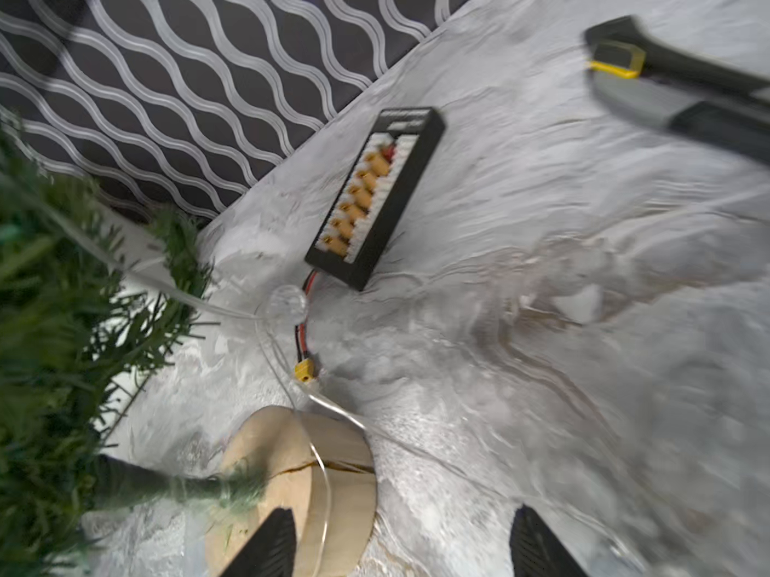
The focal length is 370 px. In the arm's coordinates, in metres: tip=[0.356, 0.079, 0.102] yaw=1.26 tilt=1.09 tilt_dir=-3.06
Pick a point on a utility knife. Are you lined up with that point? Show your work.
Utility knife: pixel (751, 108)
Going straight down, the gripper lands at: (531, 534)
Gap right in the picture ≈ 0.122 m
Gap up in the picture ≈ 0.147 m
Picture right, in the arm's axes = (cos(yaw), sin(yaw)) = (cos(1.26), sin(1.26)) = (0.306, 0.952)
Picture up, in the arm's axes = (-sin(yaw), cos(yaw)) = (-0.952, 0.306)
Move = gap right × picture right + gap up × picture up = 0.122 × (0.306, 0.952) + 0.147 × (-0.952, 0.306) = (-0.103, 0.161) m
Goal = tip + move = (0.356, 0.079) + (-0.103, 0.161) = (0.253, 0.240) m
Length of the move = √((-0.103)² + 0.161²) = 0.191 m
Lined up (within 0.02 m)? 0.191 ≥ 0.02, so no
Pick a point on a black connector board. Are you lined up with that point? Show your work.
Black connector board: pixel (377, 193)
Going straight down, the gripper lands at: (531, 534)
Gap right in the picture ≈ -0.081 m
Gap up in the picture ≈ 0.219 m
Picture right, in the arm's axes = (cos(yaw), sin(yaw)) = (cos(1.26), sin(1.26)) = (0.306, 0.952)
Picture up, in the arm's axes = (-sin(yaw), cos(yaw)) = (-0.952, 0.306)
Move = gap right × picture right + gap up × picture up = -0.081 × (0.306, 0.952) + 0.219 × (-0.952, 0.306) = (-0.233, -0.010) m
Goal = tip + move = (0.356, 0.079) + (-0.233, -0.010) = (0.123, 0.069) m
Length of the move = √((-0.233)² + (-0.010)²) = 0.233 m
Lined up (within 0.02 m)? 0.233 ≥ 0.02, so no
